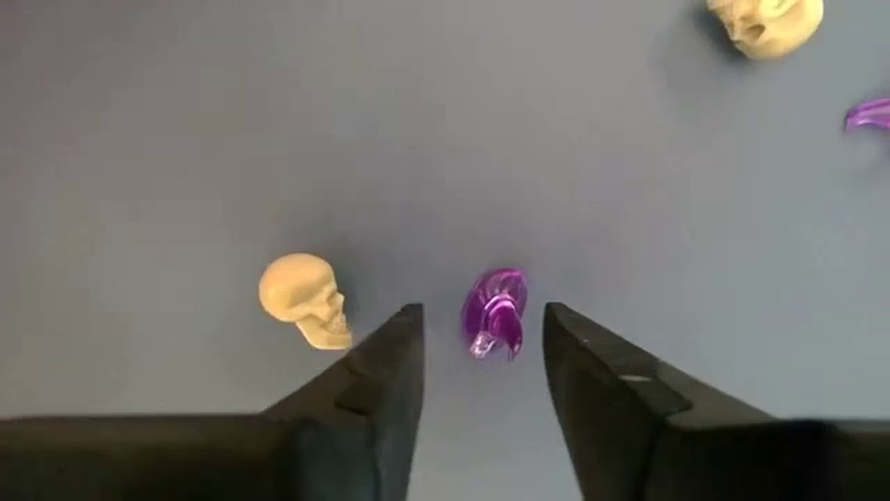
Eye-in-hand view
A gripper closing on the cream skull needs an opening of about 1.7 cm.
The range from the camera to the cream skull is 9.5 cm.
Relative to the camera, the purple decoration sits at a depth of 11.0 cm.
